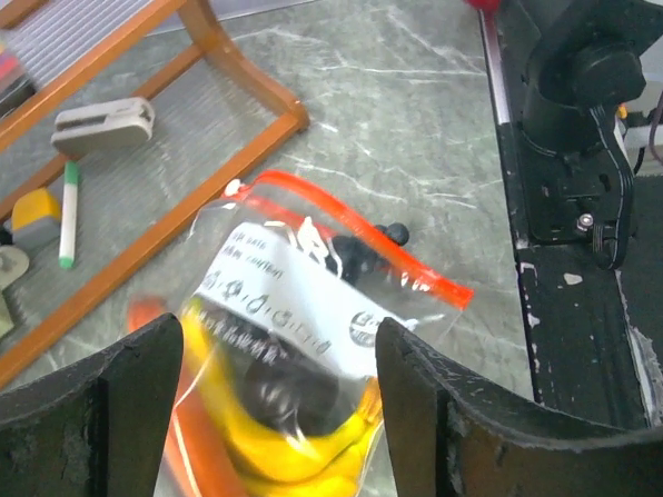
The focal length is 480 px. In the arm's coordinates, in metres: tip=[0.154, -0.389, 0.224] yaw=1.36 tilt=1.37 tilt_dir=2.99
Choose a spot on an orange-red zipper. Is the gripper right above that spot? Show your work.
Orange-red zipper: pixel (424, 278)
Going straight down, the gripper lands at: (366, 417)
Offset right in the picture ≈ 0.043 m
Offset up in the picture ≈ 0.075 m
Picture right, in the arm's axes = (cos(yaw), sin(yaw)) = (cos(1.36), sin(1.36)) = (0.209, 0.978)
Picture up, in the arm's axes = (-sin(yaw), cos(yaw)) = (-0.978, 0.209)
Move = offset right × picture right + offset up × picture up = 0.043 × (0.209, 0.978) + 0.075 × (-0.978, 0.209) = (-0.064, 0.058) m
New position = tip + move = (0.154, -0.389) + (-0.064, 0.058) = (0.090, -0.331) m
Distance to move = √((-0.064)² + 0.058²) = 0.086 m
Lined up (within 0.02 m)? 0.086 ≥ 0.02, so no
